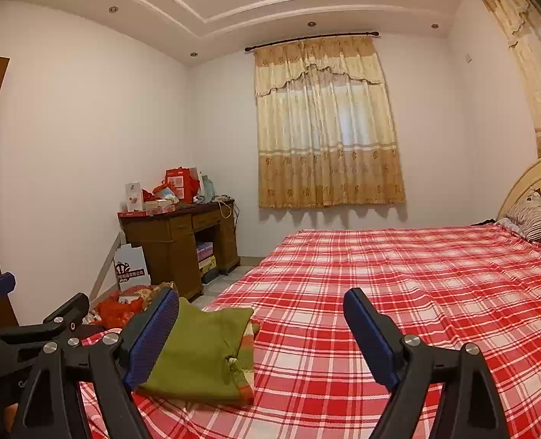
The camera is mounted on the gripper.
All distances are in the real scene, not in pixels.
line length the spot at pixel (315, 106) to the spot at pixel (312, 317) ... 2.06 m
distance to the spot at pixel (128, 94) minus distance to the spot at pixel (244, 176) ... -0.79 m
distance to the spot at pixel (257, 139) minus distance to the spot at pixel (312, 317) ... 1.84 m
